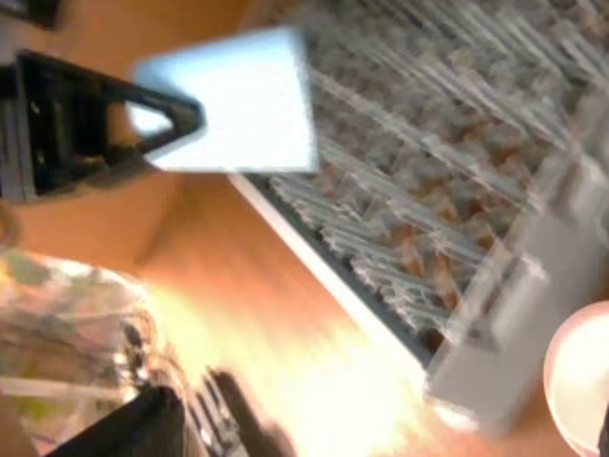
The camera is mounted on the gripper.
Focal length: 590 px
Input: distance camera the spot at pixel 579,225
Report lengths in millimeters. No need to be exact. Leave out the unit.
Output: 353
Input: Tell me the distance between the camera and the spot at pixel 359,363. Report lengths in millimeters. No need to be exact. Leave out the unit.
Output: 550
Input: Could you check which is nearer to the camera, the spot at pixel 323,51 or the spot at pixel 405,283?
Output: spot at pixel 405,283
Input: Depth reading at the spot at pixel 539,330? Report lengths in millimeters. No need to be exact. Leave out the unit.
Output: 379
